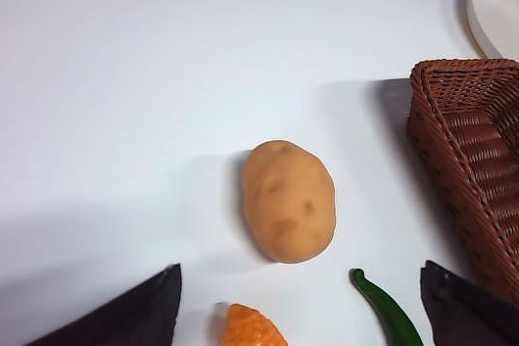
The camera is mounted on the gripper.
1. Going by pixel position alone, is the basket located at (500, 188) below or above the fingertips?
Above.
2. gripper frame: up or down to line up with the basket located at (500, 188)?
Down.
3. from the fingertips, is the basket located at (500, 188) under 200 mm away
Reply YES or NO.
NO.
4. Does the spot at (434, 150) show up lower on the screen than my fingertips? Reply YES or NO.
NO.
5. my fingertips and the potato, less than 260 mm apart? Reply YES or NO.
YES.
